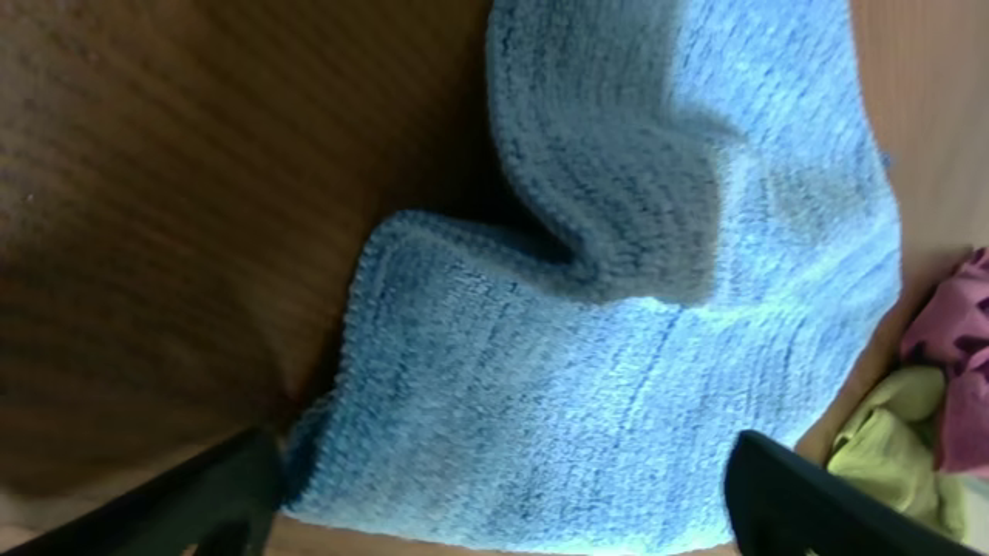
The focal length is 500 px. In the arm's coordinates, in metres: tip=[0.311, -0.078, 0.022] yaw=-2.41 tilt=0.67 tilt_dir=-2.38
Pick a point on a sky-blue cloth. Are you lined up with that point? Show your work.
Sky-blue cloth: at (564, 365)
Spot straight below the gripper: (418, 383)
Error right in the image ~ 0.048 m
Error up in the image ~ -0.014 m, ignoring height (the point only appears above the landing spot because of the viewpoint)
Image right, in the arm's axes = (cos(yaw), sin(yaw)) = (cos(-2.41), sin(-2.41)) = (-0.744, -0.668)
Image up, in the arm's axes = (-sin(yaw), cos(yaw)) = (0.668, -0.744)
Move = error right * image right + error up * image up = 0.048 * (-0.744, -0.668) + (-0.014) * (0.668, -0.744) = (-0.045, -0.022) m
New position = tip + move = (0.311, -0.078) + (-0.045, -0.022) = (0.266, -0.100) m
Length of the move = sqrt((-0.045)**2 + (-0.022)**2) = 0.050 m
Lined up (within 0.02 m)? 0.050 >= 0.02, so no
